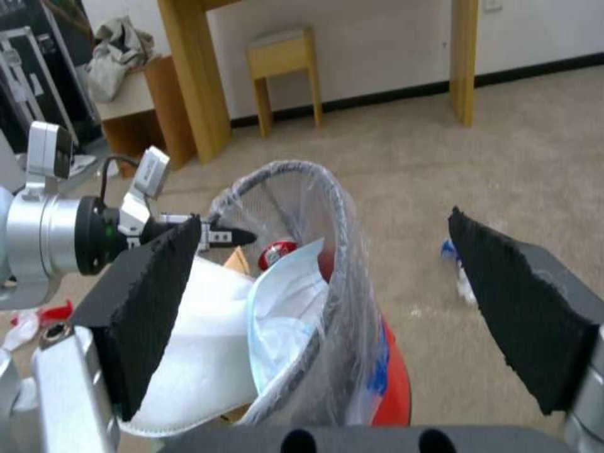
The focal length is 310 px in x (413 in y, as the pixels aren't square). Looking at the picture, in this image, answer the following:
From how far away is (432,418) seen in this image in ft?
1.765

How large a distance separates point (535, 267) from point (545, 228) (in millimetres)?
918

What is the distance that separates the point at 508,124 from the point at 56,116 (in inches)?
115.27

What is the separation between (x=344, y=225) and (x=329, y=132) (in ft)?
4.776

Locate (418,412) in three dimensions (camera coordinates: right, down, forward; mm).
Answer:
(207, 247, 549)

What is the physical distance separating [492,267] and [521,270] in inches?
0.43

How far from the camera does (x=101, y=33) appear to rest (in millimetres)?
1536

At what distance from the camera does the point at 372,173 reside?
1.218 metres

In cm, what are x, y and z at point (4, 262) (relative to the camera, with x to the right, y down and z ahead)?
(-28.5, 2.3, 29.2)

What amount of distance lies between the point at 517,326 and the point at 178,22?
1.772 metres

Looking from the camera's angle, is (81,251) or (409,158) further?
(409,158)

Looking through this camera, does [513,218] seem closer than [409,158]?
Yes

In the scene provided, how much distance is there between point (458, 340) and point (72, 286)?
1.216m

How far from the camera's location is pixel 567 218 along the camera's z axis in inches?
31.95

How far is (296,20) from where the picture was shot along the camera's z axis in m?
1.763

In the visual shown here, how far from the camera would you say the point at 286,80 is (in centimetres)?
189.3

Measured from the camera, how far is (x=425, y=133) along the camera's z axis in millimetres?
1380

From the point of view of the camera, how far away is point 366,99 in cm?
182.3

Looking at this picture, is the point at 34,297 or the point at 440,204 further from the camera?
the point at 440,204

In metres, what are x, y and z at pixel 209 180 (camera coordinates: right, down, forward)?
(-0.463, -0.180, 1.516)

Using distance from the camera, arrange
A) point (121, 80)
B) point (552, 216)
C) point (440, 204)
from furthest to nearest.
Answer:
point (121, 80)
point (440, 204)
point (552, 216)

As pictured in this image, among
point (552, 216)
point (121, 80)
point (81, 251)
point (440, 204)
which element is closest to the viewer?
point (81, 251)

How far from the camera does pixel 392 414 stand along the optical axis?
34.2 cm
